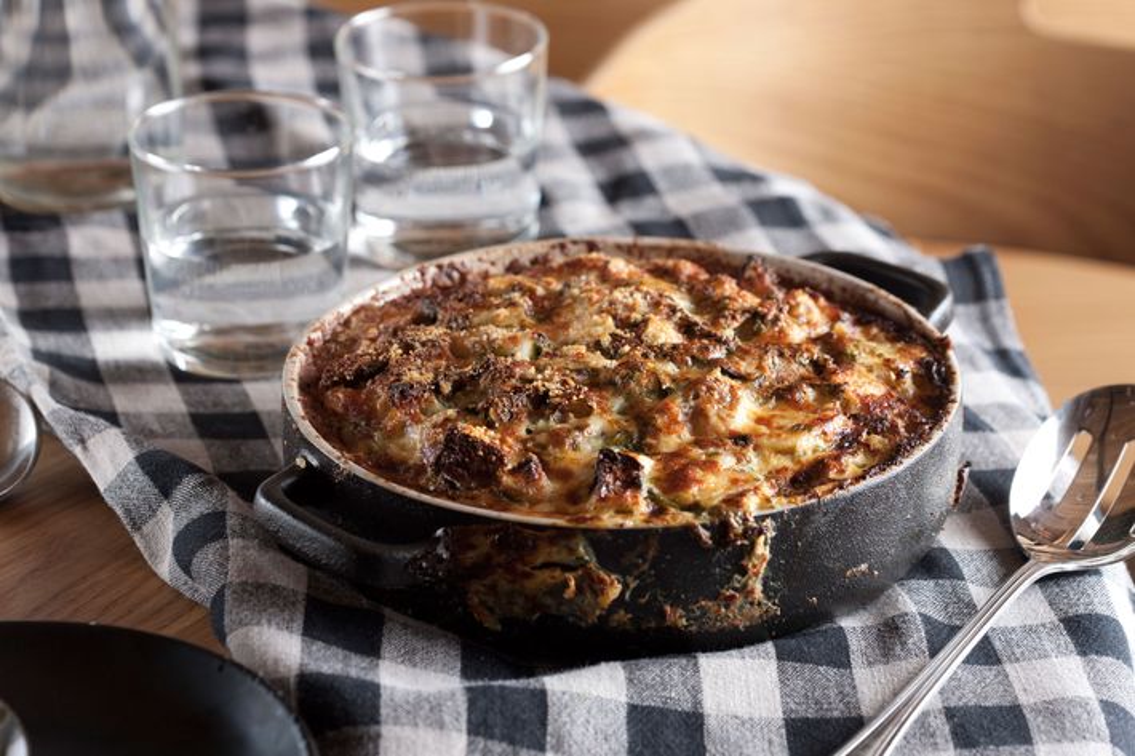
Q: How long do you think the browned cheese crust seen at x=622, y=393 is? No need to be exact. Use a full sentence.
A: From one end to the other, the browned cheese crust seen at x=622, y=393 is roughly 229 mm.
Q: Depth-wise, the browned cheese crust seen at x=622, y=393 or the glass rim seen at x=240, y=98: which comes first? Use a full sentence.
A: Comparing the browned cheese crust seen at x=622, y=393 with the glass rim seen at x=240, y=98, the nearer to the camera is the browned cheese crust.
Q: I'm curious how long the glass base seen at x=432, y=238 is. No need to be exact. Use a full sentence.
A: Taking its longest dimension, the glass base seen at x=432, y=238 measures about 87 mm.
Q: how long the glass rim seen at x=240, y=98 is? No need to be exact. Use a full sentence.
A: End to end, the glass rim seen at x=240, y=98 spans about 94 mm.
Q: Guess how far the glass base seen at x=432, y=238 is from the lens. No need to be exact. Use a full sentence.
A: The glass base seen at x=432, y=238 is at a depth of 1097 mm.
Q: Can you tell how far the casserole dish seen at x=619, y=560 is from the camera? No need to be exact. Use a full sentence.
A: The casserole dish seen at x=619, y=560 appears at a camera distance of 783 mm.
